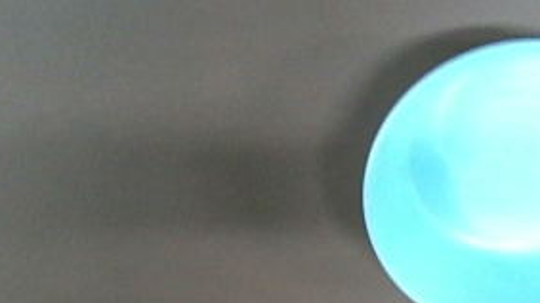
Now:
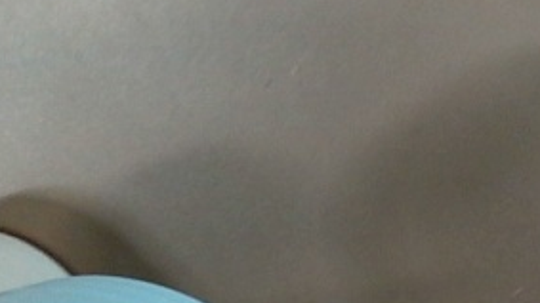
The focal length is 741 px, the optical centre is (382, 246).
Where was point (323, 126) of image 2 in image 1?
out of view
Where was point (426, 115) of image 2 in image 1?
out of view
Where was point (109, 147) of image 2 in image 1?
out of view
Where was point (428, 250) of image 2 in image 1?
out of view
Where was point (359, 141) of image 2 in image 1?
out of view
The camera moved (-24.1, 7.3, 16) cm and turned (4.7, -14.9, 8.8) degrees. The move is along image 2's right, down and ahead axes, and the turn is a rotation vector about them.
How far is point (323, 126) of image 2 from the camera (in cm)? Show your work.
Same point in image 1: out of view, so can't triangulate
Estimated depth ≈ 24.9 cm
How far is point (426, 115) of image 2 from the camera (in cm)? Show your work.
Same point in image 1: out of view, so can't triangulate
Estimated depth ≈ 24.0 cm
